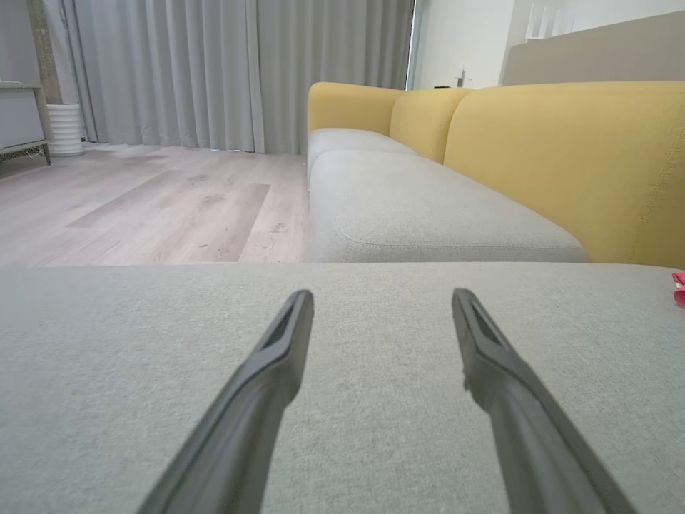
**Question:** For this image, is pixel (x=346, y=81) less than 5 ft away from the camera? Reply YES or NO.
**Answer:** NO

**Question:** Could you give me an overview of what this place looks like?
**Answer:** This is a bright indoor room with a long sofa that has light grey seats and a yellow back. Grey curtains hang at the far end above a pale wood-look floor, and a white pot and part of a cabinet are at the left. Two grey gripper fingers reach in over a grey fabric surface in the foreground, and a bit of something red shows at the right edge.

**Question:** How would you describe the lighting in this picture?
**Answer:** Bright and fairly even

**Question:** How do pixel (x=374, y=465) and the yellow backrest at (x=601, y=163) compare, which is closer to the camera?
**Answer:** pixel (x=374, y=465)

**Question:** At what distance from the camera does pixel (x=245, y=106) appear?
**Answer:** 11 ft

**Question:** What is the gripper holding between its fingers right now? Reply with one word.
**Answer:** Nothing

**Question:** Quick one: how much further out is pixel (x=99, y=102) than pixel (x=23, y=279)?
**Answer:** 10 ft

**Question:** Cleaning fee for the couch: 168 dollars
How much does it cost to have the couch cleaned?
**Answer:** 168 dollars

